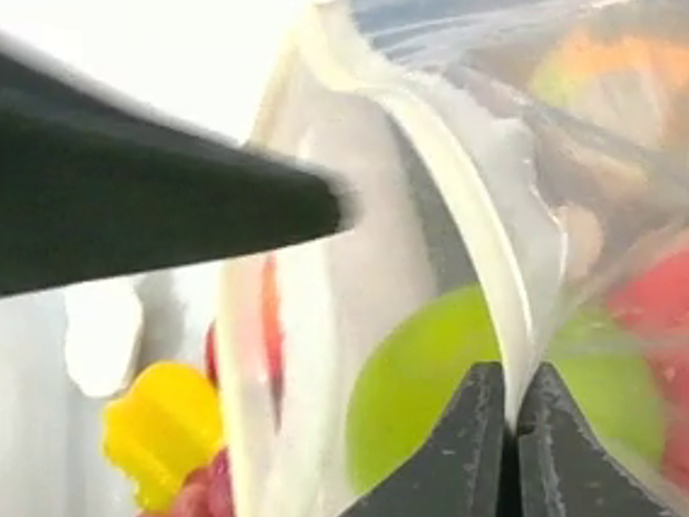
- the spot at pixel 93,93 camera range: 7 in
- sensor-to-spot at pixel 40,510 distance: 20 in
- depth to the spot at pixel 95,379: 21 in
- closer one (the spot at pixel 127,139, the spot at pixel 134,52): the spot at pixel 127,139
